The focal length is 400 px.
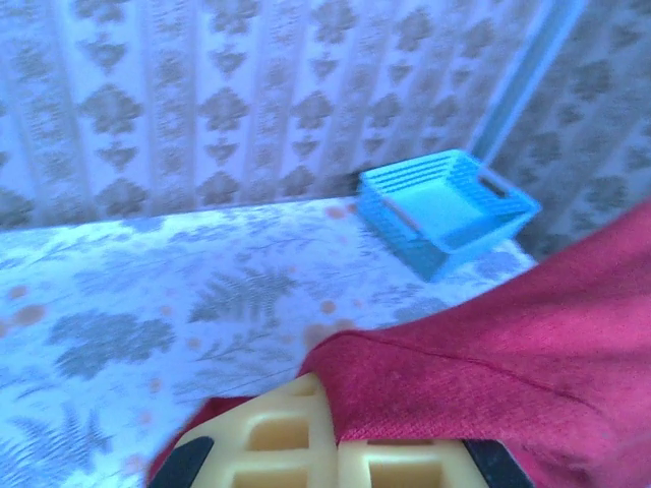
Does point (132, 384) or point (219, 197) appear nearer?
point (132, 384)

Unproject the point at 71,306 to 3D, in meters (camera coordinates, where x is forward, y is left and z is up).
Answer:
(0.459, 0.301, -0.072)

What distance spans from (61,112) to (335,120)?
0.380m

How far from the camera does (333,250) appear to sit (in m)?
0.638

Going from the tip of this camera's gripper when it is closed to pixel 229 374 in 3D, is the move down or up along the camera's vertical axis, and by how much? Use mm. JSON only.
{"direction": "down", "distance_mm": 113}

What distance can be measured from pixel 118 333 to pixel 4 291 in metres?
0.142

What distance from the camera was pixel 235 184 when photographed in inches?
25.63

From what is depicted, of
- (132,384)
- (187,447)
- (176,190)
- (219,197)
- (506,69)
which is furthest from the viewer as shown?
(506,69)

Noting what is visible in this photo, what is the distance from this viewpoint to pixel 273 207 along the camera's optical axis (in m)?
0.675

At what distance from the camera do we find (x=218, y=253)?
573 mm

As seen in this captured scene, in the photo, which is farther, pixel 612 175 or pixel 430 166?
pixel 430 166

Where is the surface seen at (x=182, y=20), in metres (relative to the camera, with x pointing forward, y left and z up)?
(0.452, 0.169, 0.258)

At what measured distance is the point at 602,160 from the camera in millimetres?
668

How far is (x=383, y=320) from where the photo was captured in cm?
55.9

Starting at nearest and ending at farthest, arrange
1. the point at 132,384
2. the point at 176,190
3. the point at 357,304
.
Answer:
1. the point at 132,384
2. the point at 357,304
3. the point at 176,190

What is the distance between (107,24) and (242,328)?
0.374 metres

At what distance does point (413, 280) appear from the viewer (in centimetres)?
63.4

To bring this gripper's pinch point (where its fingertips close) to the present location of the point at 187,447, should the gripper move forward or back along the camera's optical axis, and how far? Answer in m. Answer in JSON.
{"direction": "back", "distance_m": 0.032}

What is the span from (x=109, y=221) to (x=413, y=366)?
593 mm

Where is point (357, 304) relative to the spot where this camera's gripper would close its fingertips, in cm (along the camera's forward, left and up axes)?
(47.5, -3.9, -5.1)

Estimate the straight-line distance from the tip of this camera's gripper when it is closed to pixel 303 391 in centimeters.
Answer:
1.6

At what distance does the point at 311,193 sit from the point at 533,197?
1.461 feet

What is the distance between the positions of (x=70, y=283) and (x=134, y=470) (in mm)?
243

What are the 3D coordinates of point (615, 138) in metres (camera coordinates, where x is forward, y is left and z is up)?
(0.647, -0.474, 0.175)

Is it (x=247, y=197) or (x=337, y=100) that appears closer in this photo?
(x=337, y=100)

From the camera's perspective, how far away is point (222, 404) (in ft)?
1.379

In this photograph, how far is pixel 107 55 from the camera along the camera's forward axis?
443mm
